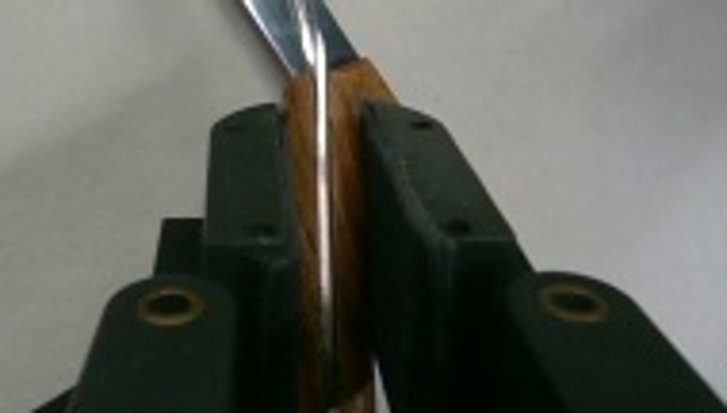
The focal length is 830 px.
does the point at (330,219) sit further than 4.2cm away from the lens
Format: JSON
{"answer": true}

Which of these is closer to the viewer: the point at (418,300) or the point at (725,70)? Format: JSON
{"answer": "point at (418,300)"}

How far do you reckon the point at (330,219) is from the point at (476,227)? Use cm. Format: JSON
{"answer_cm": 2.2}

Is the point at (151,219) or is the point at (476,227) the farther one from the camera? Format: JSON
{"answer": "point at (151,219)"}

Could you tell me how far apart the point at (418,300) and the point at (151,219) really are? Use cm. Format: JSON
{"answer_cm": 6.0}

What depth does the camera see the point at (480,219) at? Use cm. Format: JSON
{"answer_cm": 7.0}

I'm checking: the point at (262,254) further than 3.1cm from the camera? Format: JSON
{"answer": true}

